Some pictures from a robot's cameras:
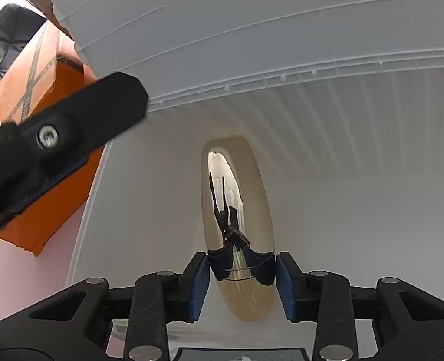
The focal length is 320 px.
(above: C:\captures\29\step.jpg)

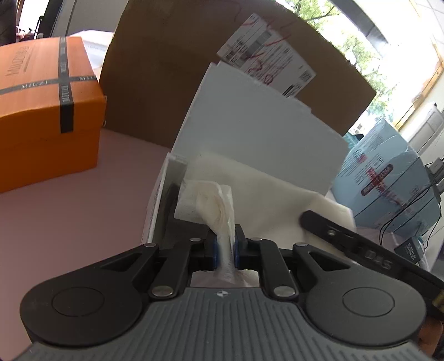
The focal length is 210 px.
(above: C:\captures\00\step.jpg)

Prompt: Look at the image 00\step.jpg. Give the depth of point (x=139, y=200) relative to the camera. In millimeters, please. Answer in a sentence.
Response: From where the picture was taken, point (x=139, y=200) is about 253mm away.

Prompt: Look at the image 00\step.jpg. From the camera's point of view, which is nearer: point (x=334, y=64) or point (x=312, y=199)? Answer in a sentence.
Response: Comparing how far point (x=334, y=64) and point (x=312, y=199) are from the camera, the nearer is point (x=312, y=199).

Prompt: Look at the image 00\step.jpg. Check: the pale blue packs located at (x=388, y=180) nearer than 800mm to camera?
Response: Yep.

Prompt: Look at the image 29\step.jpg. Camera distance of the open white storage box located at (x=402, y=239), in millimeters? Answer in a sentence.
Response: The photo places the open white storage box located at (x=402, y=239) at a depth of 149mm.

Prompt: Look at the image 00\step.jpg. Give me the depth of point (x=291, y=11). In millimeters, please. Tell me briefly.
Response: Point (x=291, y=11) has a depth from the camera of 187mm.

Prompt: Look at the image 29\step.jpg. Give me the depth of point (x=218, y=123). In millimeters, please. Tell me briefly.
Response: Point (x=218, y=123) appears at a camera distance of 165mm.

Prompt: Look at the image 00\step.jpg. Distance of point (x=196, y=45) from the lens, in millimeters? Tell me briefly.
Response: Point (x=196, y=45) is at a depth of 217mm.

